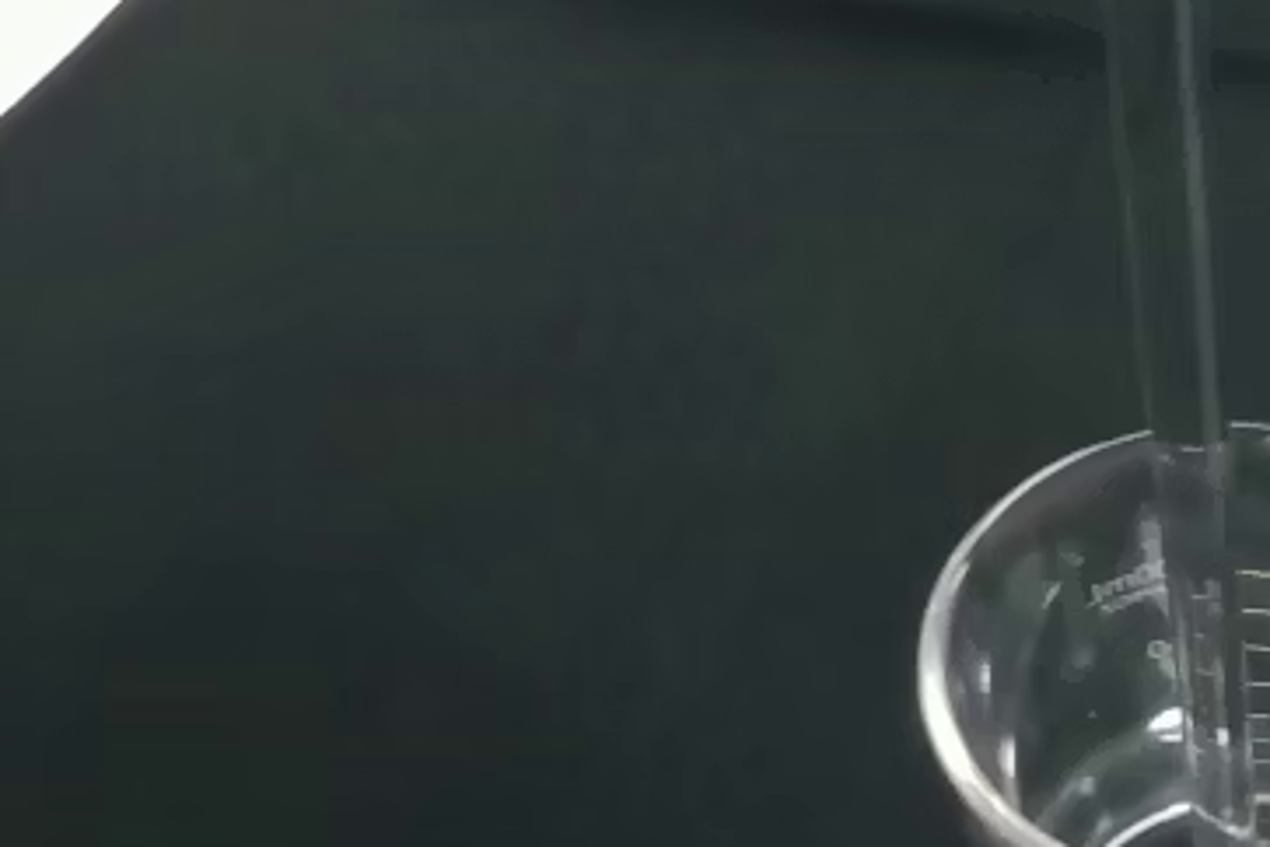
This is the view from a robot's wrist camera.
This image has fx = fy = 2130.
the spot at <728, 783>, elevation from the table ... 0.0 inches
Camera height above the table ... 12.0 inches
